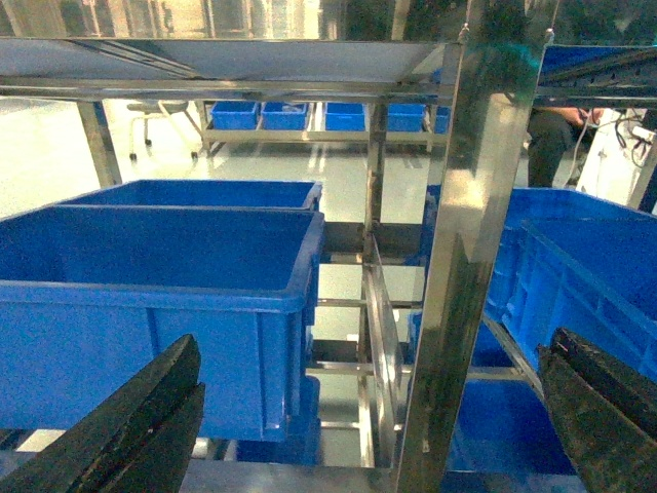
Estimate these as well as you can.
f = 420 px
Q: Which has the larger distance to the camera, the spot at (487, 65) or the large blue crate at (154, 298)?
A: the large blue crate at (154, 298)
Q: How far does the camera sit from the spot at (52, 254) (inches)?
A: roughly 27.1in
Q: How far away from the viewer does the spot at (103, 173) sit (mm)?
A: roughly 995mm
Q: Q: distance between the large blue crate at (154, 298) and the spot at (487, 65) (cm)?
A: roughly 30.2cm
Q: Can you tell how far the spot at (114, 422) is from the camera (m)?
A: roughly 0.070m
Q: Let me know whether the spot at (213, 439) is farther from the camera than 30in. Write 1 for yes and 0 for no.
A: 0
